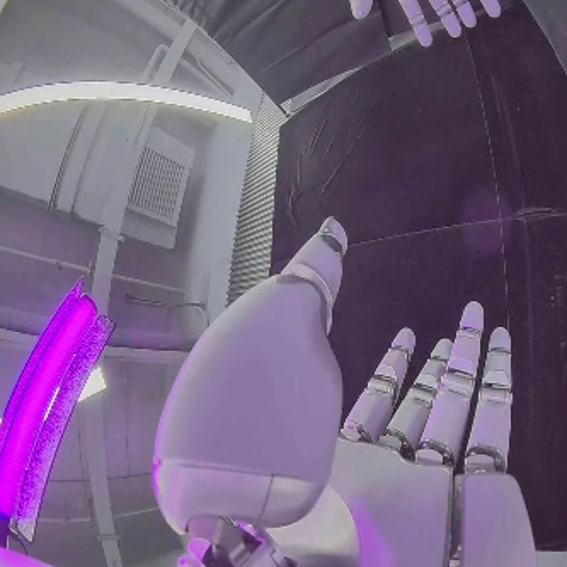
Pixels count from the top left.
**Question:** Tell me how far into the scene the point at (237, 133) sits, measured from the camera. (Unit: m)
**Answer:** 2.078 metres

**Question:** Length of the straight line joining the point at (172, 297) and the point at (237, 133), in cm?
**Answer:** 140.8 centimetres

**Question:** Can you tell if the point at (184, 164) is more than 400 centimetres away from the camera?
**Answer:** No

